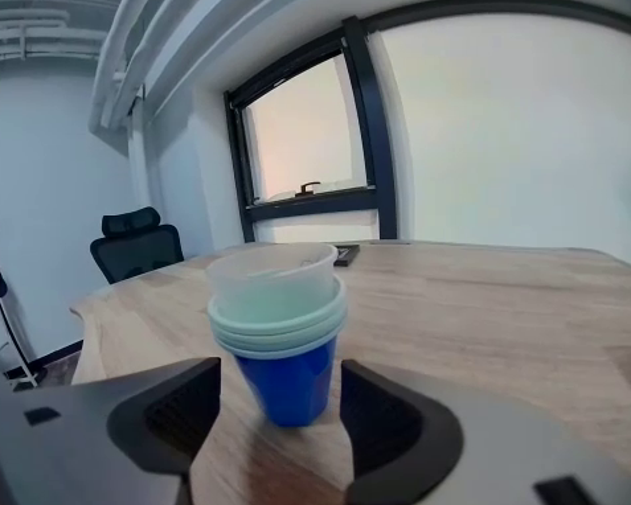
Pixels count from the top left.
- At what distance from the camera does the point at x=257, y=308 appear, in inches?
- 3.0 inches
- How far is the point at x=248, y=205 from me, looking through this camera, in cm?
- 130.3 centimeters
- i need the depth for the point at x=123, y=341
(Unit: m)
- 0.176 meters
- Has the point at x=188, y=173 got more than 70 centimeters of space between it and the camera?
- yep
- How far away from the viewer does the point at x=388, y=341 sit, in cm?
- 18.3 centimeters
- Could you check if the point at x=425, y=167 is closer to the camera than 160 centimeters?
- yep
